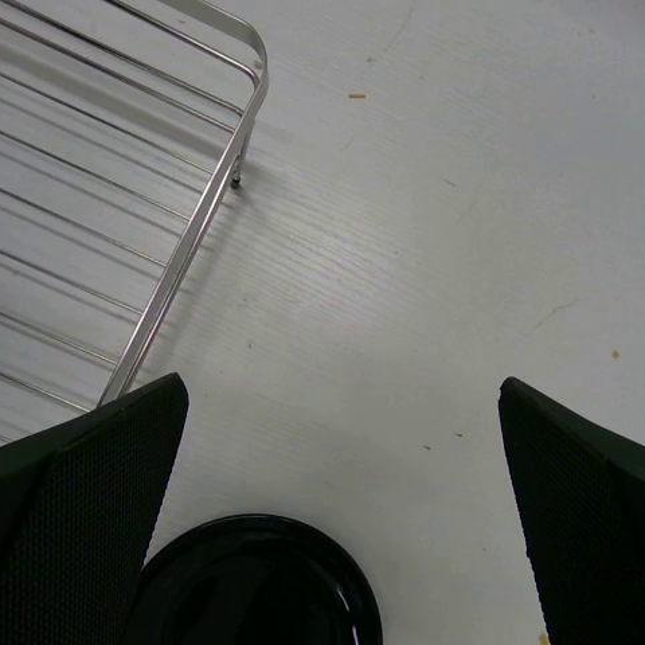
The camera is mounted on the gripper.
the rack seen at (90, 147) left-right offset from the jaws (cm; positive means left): 16
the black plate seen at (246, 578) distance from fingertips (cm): 21
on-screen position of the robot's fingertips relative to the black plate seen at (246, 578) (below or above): above
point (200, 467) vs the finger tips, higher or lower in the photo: lower
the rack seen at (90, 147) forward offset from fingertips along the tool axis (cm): 21
